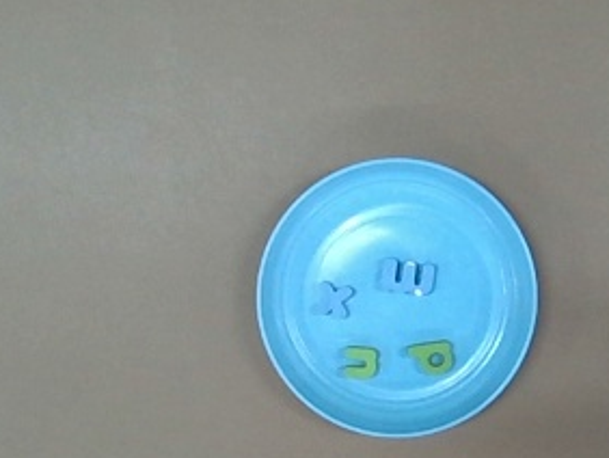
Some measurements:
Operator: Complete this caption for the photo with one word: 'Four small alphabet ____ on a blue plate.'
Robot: Letters
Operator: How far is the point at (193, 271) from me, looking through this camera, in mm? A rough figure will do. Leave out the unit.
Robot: 631
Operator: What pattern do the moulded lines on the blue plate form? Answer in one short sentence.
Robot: They form concentric circular rings.
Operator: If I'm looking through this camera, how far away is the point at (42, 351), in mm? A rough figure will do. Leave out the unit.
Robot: 645
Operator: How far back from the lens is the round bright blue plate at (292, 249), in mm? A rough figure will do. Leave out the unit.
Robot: 609
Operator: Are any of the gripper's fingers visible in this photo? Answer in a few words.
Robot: No, none are visible
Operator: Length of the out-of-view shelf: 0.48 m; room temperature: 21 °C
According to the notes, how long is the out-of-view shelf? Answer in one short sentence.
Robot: The shelf is 0.48 m long.
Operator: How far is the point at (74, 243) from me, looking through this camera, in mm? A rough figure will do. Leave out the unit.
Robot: 641
